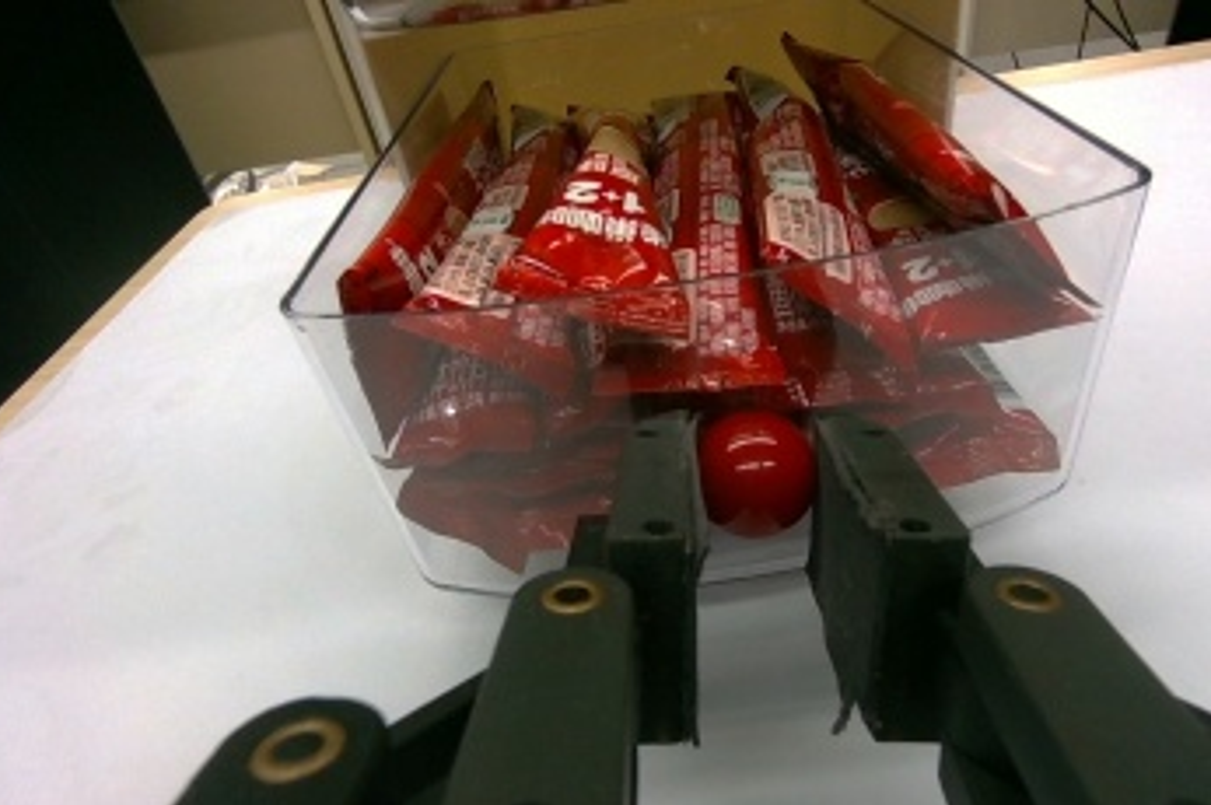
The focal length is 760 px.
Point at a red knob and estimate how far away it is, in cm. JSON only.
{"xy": [754, 470], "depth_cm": 9.5}
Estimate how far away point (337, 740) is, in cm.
5.8
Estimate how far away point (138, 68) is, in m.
1.04
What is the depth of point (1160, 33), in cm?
145.1
